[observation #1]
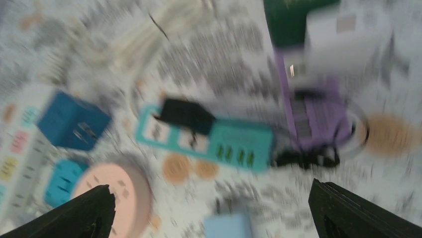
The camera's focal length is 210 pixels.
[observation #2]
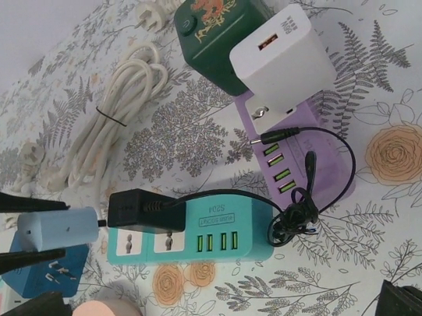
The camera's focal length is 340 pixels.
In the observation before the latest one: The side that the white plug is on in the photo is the right.
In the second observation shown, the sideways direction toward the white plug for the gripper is right.
